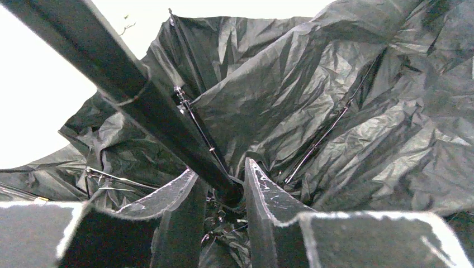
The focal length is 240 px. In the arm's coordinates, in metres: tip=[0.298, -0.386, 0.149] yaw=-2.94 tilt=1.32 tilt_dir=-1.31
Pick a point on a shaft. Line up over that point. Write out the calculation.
Shaft: at (140, 95)
Spot straight below the gripper: (256, 198)
Offset right in the picture: about 0.006 m, ignoring height (the point only appears left of the landing spot because of the viewpoint)
Offset up in the picture: about -0.016 m, ignoring height (the point only appears above the landing spot because of the viewpoint)
Picture right, in the arm's axes = (cos(yaw), sin(yaw)) = (cos(-2.94), sin(-2.94)) = (-0.980, -0.200)
Picture up, in the arm's axes = (-sin(yaw), cos(yaw)) = (0.200, -0.980)
Move = offset right * picture right + offset up * picture up = 0.006 * (-0.980, -0.200) + (-0.016) * (0.200, -0.980) = (-0.009, 0.014) m
Goal = tip + move = (0.298, -0.386) + (-0.009, 0.014) = (0.289, -0.372) m
Length of the move = sqrt((-0.009)^2 + 0.014^2) = 0.017 m
Lined up before the move (within 0.02 m)? 0.017 < 0.02, so yes
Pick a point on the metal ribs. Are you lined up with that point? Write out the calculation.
Metal ribs: at (325, 134)
Spot straight below the gripper: (256, 198)
Offset right in the picture: about 0.080 m
Offset up in the picture: about 0.066 m
Picture right, in the arm's axes = (cos(yaw), sin(yaw)) = (cos(-2.94), sin(-2.94)) = (-0.980, -0.200)
Picture up, in the arm's axes = (-sin(yaw), cos(yaw)) = (0.200, -0.980)
Move = offset right * picture right + offset up * picture up = 0.080 * (-0.980, -0.200) + 0.066 * (0.200, -0.980) = (-0.065, -0.081) m
Goal = tip + move = (0.298, -0.386) + (-0.065, -0.081) = (0.233, -0.467) m
Length of the move = sqrt((-0.065)^2 + (-0.081)^2) = 0.104 m
Lined up (within 0.02 m)? 0.104 >= 0.02, so no
